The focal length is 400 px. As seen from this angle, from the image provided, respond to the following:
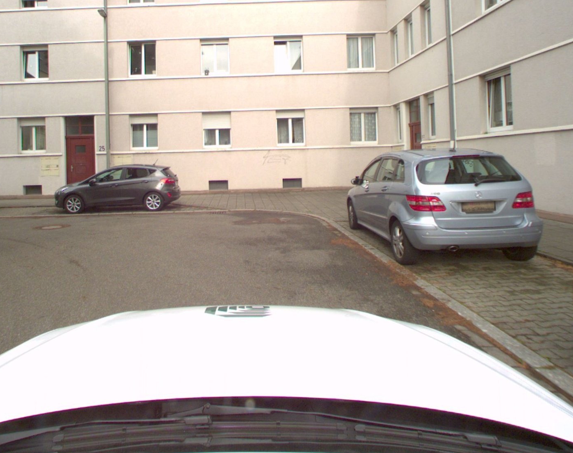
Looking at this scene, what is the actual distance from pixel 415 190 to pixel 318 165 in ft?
36.5

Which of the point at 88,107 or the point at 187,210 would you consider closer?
the point at 187,210

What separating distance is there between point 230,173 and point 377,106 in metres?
6.62

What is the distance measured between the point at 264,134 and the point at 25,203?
957cm

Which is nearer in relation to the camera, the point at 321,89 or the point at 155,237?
the point at 155,237

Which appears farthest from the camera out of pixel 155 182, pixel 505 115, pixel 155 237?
pixel 155 182

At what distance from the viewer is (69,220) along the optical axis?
10081 mm

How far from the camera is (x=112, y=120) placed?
1512 cm

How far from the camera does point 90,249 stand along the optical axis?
21.7 feet

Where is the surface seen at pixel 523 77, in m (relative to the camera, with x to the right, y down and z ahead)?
(5.11, -3.23, 9.05)

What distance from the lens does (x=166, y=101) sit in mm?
15251

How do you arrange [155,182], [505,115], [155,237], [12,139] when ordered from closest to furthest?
[155,237], [505,115], [155,182], [12,139]

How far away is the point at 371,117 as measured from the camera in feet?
54.9

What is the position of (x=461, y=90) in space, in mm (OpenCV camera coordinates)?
(4801, -3760, 11369)

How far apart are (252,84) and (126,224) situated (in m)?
8.84

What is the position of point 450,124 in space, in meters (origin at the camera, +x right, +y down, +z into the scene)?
(4.65, -2.94, 11.88)

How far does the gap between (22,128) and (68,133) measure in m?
2.01

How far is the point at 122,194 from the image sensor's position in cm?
1175

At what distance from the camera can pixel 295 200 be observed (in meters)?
13.5

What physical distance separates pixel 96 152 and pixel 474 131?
13361 mm

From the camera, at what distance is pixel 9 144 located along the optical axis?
1471 centimetres

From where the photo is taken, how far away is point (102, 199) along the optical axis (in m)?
11.7

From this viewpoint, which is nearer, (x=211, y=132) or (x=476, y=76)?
(x=476, y=76)
